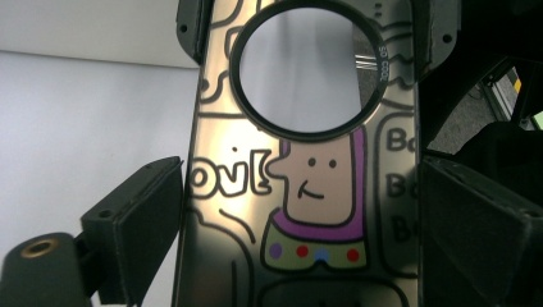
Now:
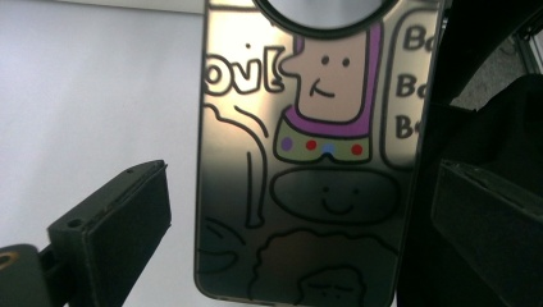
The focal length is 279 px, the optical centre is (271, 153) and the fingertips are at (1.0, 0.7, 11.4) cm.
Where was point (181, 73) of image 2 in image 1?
[170, 125]
